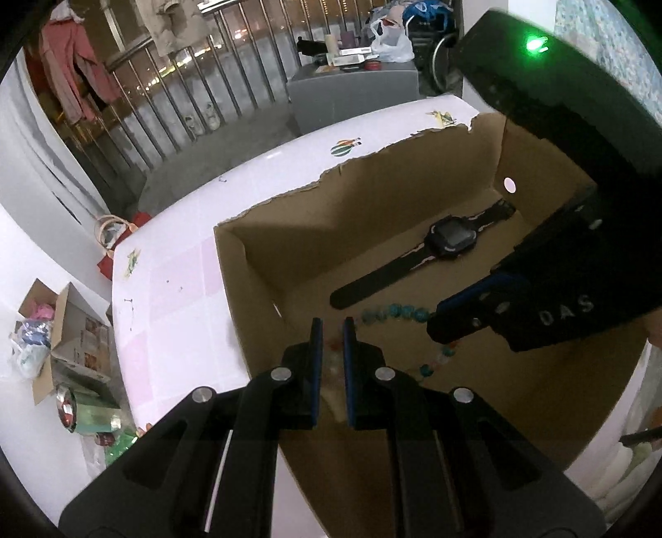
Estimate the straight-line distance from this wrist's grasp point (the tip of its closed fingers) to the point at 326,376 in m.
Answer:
0.089

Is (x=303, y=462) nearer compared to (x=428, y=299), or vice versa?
(x=303, y=462)

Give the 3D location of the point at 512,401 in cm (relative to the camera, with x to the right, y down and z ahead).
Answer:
(15.1, 11.5, 15.0)

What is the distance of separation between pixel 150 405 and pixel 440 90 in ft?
6.179

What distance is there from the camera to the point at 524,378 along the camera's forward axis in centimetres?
15.6

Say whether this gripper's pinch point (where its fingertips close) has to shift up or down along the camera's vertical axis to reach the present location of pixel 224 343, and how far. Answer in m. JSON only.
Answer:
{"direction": "down", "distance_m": 0.046}

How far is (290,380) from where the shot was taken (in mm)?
75

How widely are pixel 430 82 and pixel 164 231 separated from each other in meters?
1.678

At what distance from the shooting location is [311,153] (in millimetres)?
370

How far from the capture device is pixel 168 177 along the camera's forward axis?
4.866 feet

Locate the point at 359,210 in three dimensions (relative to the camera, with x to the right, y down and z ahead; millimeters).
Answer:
(22, -44, 204)

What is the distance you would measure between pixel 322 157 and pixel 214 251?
20.6cm

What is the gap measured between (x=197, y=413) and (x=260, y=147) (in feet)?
5.143

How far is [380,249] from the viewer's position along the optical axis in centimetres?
25.0

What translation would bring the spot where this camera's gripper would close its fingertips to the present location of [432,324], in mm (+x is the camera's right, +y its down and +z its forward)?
(60, 1, 10)

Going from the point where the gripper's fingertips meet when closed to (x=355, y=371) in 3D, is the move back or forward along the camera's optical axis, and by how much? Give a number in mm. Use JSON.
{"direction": "back", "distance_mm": 48}

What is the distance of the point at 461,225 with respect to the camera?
0.232 meters

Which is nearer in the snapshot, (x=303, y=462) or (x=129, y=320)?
(x=303, y=462)

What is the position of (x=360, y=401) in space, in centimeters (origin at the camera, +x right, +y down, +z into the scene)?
(0.9, 4.3, 7.1)

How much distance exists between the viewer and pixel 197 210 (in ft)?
1.187

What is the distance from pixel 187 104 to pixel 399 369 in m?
2.198

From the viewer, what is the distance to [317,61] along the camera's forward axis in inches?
37.45

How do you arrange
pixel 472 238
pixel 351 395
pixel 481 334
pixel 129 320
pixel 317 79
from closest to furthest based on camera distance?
1. pixel 351 395
2. pixel 481 334
3. pixel 472 238
4. pixel 129 320
5. pixel 317 79

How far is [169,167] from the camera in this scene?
1578mm

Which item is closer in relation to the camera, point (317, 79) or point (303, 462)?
point (303, 462)

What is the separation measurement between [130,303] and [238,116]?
1.995 meters

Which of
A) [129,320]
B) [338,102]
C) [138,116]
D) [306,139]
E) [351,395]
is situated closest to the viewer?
[351,395]
